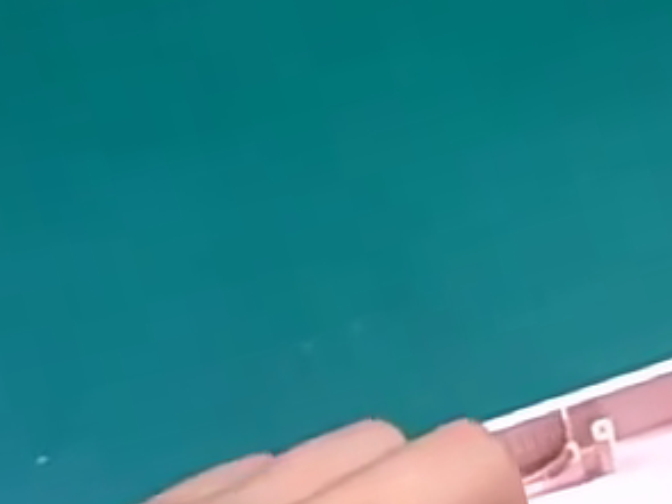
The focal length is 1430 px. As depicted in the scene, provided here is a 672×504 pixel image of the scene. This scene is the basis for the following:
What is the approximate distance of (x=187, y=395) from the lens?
1.330 feet

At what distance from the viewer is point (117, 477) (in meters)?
0.382

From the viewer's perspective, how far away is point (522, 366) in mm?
418

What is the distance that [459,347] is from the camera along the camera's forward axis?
0.425 meters

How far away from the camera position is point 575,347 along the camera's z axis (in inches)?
16.52

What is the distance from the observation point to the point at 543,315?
428 millimetres

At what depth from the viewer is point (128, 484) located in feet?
1.254

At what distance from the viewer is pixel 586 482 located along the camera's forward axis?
338 millimetres

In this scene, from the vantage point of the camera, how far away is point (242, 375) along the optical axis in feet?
1.354
